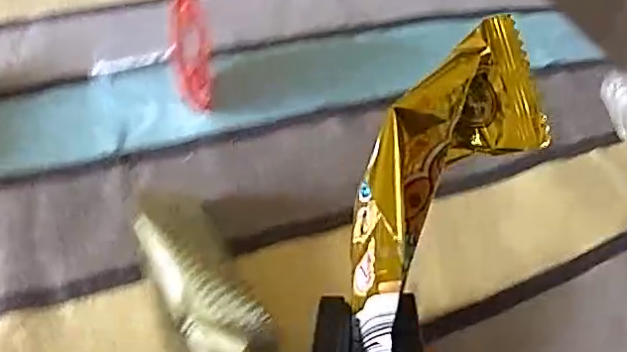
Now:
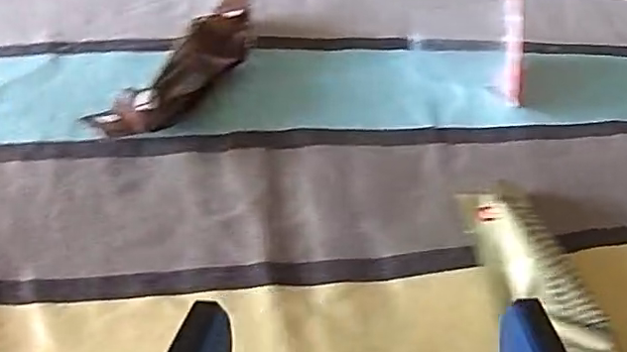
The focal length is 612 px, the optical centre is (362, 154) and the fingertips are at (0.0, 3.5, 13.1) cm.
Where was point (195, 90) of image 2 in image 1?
out of view
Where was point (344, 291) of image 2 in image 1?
[19, 321]
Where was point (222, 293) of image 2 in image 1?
out of view
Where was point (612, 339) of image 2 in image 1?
[255, 340]
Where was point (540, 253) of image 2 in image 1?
[188, 261]
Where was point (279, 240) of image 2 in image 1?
out of view
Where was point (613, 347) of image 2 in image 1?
[249, 349]
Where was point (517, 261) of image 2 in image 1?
[169, 272]
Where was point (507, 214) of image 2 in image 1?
[158, 228]
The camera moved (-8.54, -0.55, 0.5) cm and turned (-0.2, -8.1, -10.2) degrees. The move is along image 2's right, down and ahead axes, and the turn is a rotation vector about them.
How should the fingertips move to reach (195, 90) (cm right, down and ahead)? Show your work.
Match in image 1: out of view, so can't triangulate
Estimated depth ≈ 20.9 cm
Right of the camera = (x - centre x) · depth / focal length = (195 - 362) · 20.9 / 612 = -5.7 cm
Down from the camera = (y - centre y) · depth / focal length = (90 - 154) · 20.9 / 612 = -2.2 cm
Offset = (right, down, depth) - fingertips = (-5.7, -2.2, 20.9) - (0.0, 3.5, 13.1) = (-5.7, -5.7, 7.8) cm
Is that point where the fingertips would close? no
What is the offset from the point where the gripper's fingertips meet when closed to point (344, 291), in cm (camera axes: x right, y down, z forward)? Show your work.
Match in image 1: (19, 321)
Lens distortion: too large to triangulate
Estimated depth ≈ 17.4 cm
Right of the camera = (x - centre x) · depth / focal length = (344 - 362) · 17.4 / 612 = -0.5 cm
Down from the camera = (y - centre y) · depth / focal length = (291 - 154) · 17.4 / 612 = 3.9 cm
Offset = (right, down, depth) - fingertips = (-0.5, 3.9, 17.4) - (0.0, 3.5, 13.1) = (-0.5, 0.4, 4.3) cm
Is that point where the fingertips would close? no
